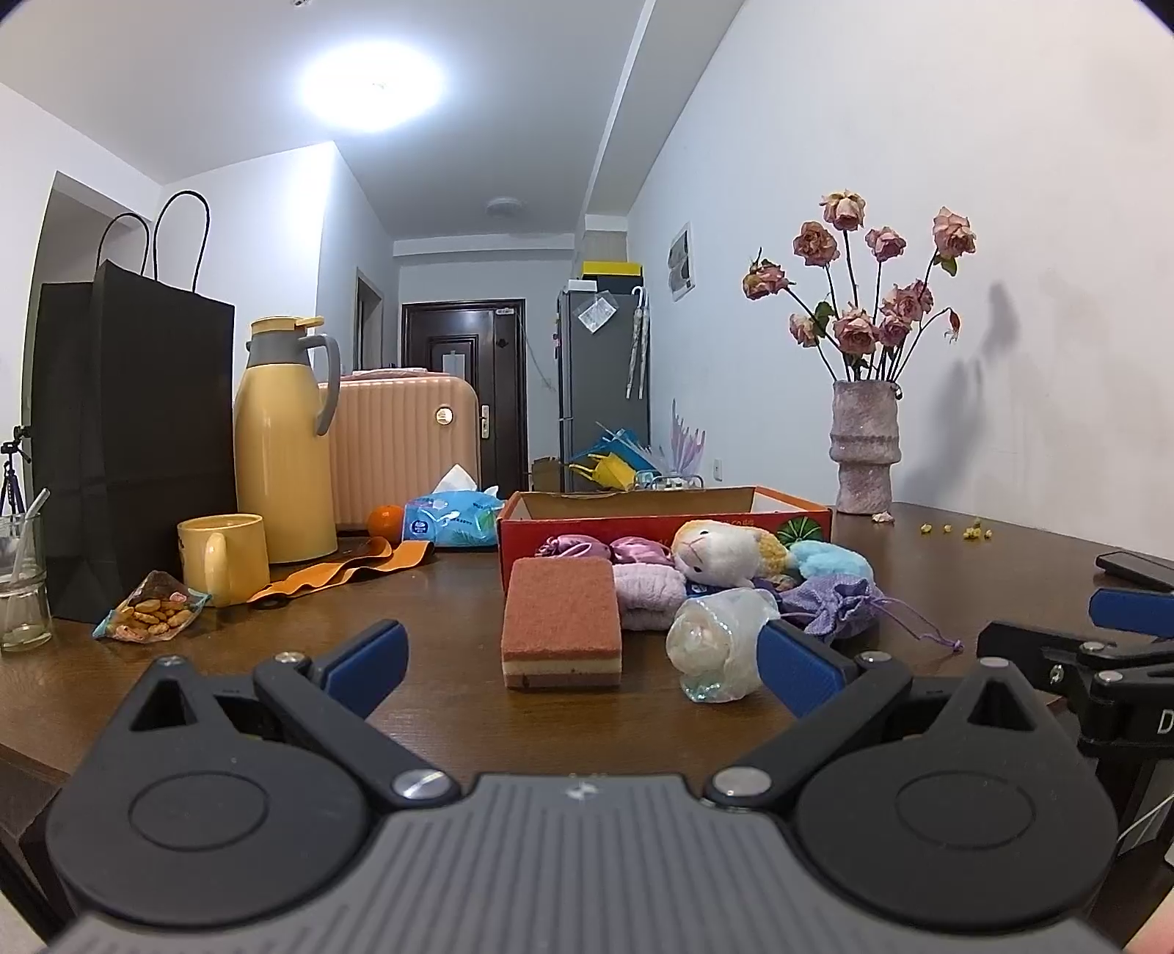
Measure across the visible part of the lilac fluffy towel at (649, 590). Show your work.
True span: about 5.0 cm
Opposite edges: (648, 564), (651, 629)
Span in the image = sqrt((651 - 648)^2 + (629 - 564)^2) = 65 px
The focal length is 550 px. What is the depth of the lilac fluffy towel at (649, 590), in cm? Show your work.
Distance from the camera = focal length * true span / span in the image = 550 * 5.0 / 65 = 42.3 cm
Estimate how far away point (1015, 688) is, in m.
0.070
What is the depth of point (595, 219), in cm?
376.9
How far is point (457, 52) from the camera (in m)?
1.886
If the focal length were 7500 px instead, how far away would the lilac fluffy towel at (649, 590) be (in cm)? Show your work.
Distance from the camera = focal length * true span / span in the image = 7500 * 5.0 / 65 = 576.9 cm
